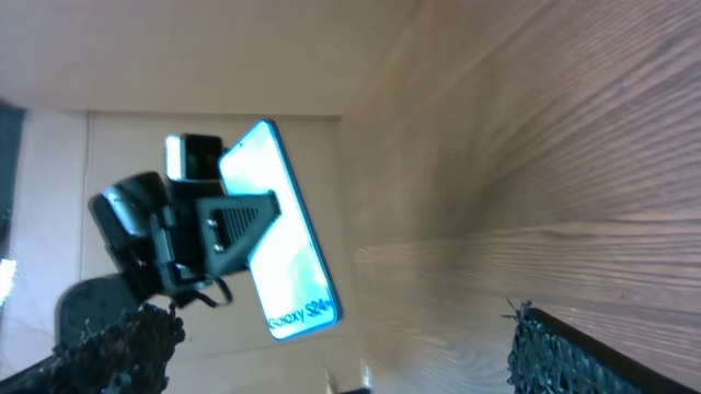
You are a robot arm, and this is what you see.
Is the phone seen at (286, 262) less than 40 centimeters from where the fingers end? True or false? true
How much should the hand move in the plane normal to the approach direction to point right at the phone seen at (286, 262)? left 4.4 centimeters and down 7.8 centimeters
